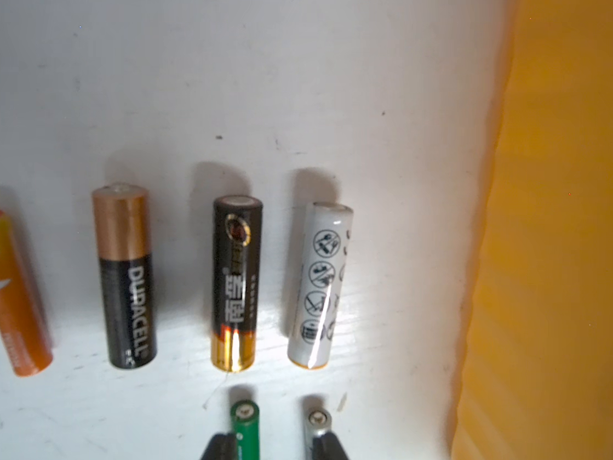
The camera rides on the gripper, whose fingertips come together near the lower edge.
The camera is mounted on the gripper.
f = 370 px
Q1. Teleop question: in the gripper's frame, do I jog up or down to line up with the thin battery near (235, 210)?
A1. up

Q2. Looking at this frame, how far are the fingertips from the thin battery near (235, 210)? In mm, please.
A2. 59 millimetres

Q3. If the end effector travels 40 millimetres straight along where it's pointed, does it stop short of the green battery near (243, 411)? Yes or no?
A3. no

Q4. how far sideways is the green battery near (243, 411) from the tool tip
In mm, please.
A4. 12 millimetres left

